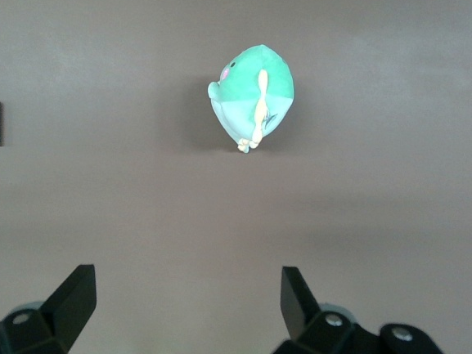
> Does the plush at column 251, row 96 appear on the left or right relative to the tool tip?
right
> Camera frame question: should the TCP go up or down to point at the plush at column 251, row 96?
up
> How far ahead along the tool axis is the plush at column 251, row 96 from the TCP?
25.6 centimeters
